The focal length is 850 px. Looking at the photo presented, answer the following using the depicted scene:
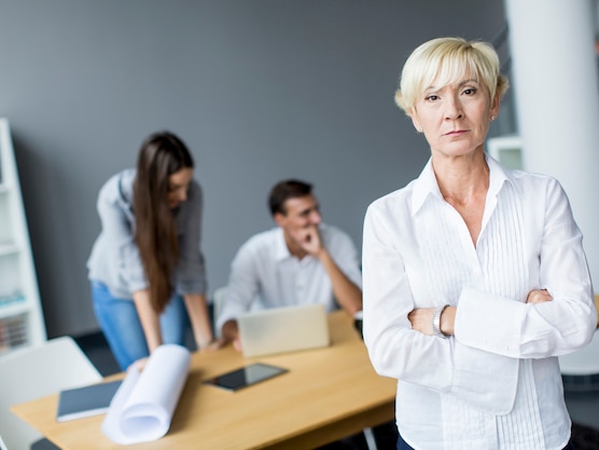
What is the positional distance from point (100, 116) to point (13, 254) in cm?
138

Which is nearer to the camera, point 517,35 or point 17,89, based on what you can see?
point 517,35

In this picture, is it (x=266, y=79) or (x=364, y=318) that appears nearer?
(x=364, y=318)

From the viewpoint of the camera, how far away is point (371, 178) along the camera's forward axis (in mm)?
8826

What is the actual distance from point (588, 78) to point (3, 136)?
415cm

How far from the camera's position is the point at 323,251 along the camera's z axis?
404cm

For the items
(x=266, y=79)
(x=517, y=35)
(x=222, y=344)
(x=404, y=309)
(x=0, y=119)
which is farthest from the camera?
(x=266, y=79)

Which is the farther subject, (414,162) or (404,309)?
(414,162)

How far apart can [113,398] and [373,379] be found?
0.85 metres

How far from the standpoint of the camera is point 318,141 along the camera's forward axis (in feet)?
27.6

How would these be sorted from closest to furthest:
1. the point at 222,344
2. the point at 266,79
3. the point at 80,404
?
the point at 80,404 → the point at 222,344 → the point at 266,79

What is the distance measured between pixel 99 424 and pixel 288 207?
1619 mm

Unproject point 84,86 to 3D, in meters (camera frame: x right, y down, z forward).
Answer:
(-1.77, -1.14, 7.06)

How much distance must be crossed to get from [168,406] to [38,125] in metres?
4.82

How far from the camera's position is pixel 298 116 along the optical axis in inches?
325

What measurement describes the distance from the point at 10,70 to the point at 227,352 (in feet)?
13.9

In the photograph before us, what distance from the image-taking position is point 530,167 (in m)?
4.70

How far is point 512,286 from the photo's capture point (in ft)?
5.80

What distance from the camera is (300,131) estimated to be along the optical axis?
8.27 meters

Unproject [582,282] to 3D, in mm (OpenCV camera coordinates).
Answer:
(591, 119, 1772)

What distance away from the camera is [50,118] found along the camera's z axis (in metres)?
6.92

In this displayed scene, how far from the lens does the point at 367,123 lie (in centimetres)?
879

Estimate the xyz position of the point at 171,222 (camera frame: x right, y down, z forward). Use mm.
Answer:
(-520, -9, 3478)
